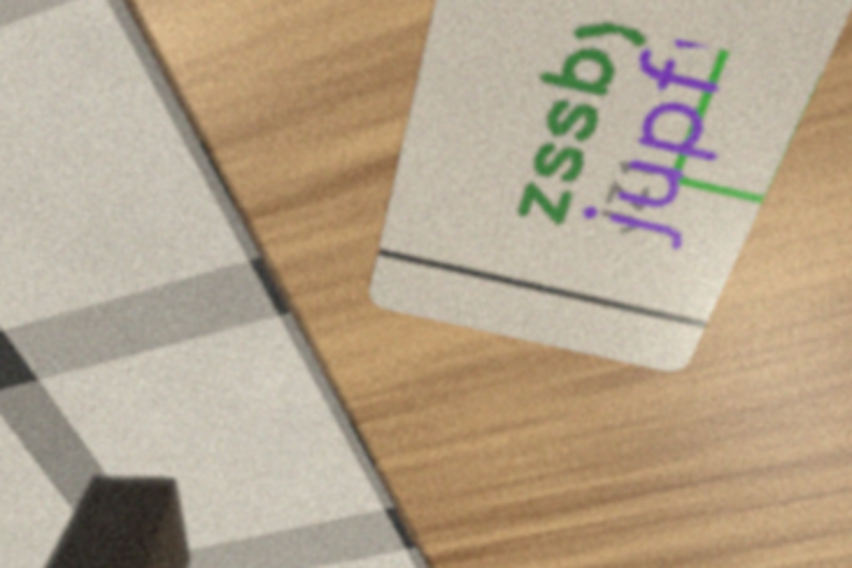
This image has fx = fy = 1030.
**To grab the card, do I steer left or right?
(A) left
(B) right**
B

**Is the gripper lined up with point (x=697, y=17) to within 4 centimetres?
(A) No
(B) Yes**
B

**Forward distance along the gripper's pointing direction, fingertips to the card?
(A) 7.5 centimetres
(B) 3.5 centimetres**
A

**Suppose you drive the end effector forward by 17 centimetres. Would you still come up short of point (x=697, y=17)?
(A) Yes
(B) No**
B

